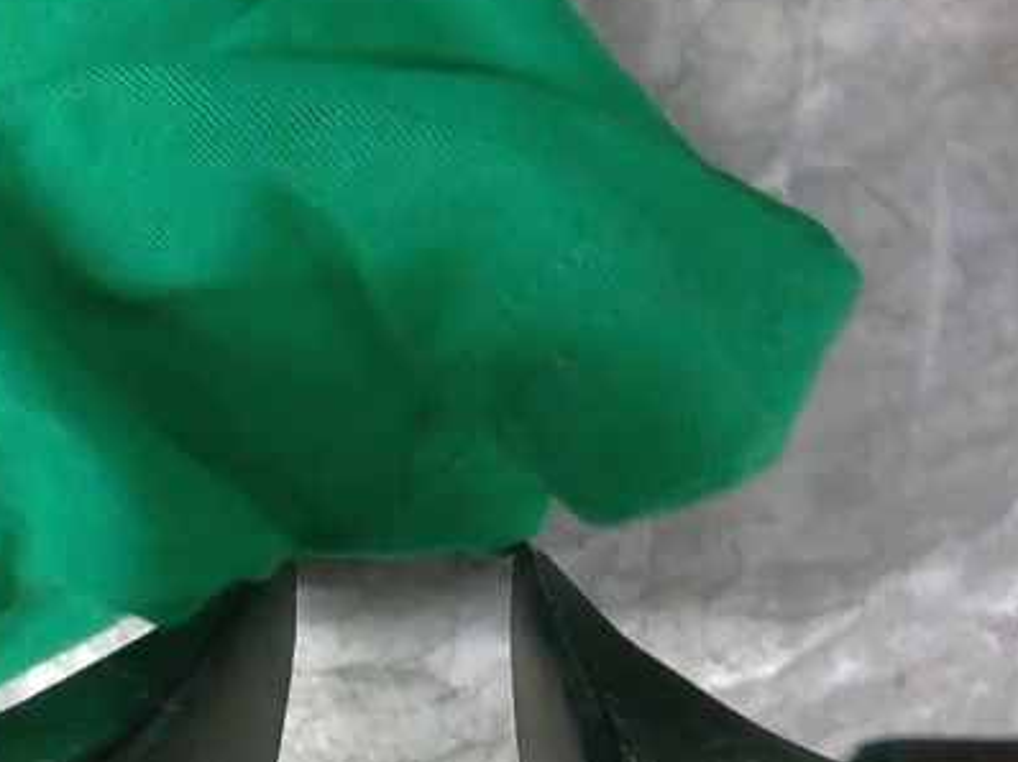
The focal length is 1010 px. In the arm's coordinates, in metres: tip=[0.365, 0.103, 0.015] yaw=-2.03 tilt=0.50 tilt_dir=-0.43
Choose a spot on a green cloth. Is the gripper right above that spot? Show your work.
Green cloth: pixel (116, 223)
Going straight down, the gripper lands at: (400, 559)
Error right in the picture ≈ -0.023 m
Error up in the picture ≈ 0.056 m
Picture right, in the arm's axes = (cos(yaw), sin(yaw)) = (cos(-2.03), sin(-2.03)) = (-0.443, -0.896)
Picture up, in the arm's axes = (-sin(yaw), cos(yaw)) = (0.896, -0.443)
Move = error right × picture right + error up × picture up = -0.023 × (-0.443, -0.896) + 0.056 × (0.896, -0.443) = (0.060, -0.004) m
New position = tip + move = (0.365, 0.103) + (0.060, -0.004) = (0.425, 0.099) m
Length of the move = √(0.060² + (-0.004)²) = 0.060 m
Lined up (within 0.02 m)? 0.060 ≥ 0.02, so no
